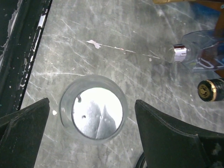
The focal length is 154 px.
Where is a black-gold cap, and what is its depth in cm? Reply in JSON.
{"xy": [220, 89], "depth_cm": 18.5}
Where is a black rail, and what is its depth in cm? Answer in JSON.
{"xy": [25, 46], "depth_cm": 34.3}
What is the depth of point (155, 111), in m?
0.108
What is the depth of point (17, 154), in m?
0.091
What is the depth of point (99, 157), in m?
0.319
